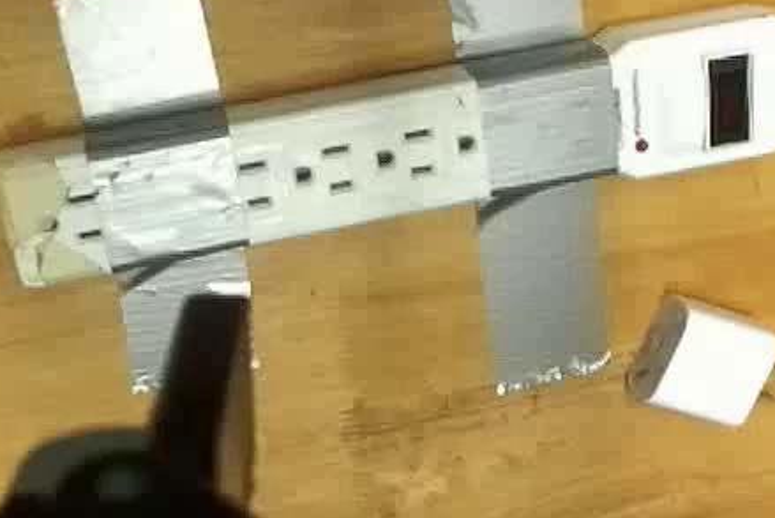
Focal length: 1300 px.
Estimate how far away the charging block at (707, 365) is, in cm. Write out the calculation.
Physical size: about 5.1 cm
Edge pixels: (642, 342), (767, 386)
Apparent size = sqrt((767 - 642)^2 + (386 - 342)^2) = 133 px
Depth = focal length * physical size / apparent size = 1300 * 5.1 / 133 = 49.8 cm
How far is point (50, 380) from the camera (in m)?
0.480
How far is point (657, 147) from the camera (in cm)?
45.9
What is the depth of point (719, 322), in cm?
49.5
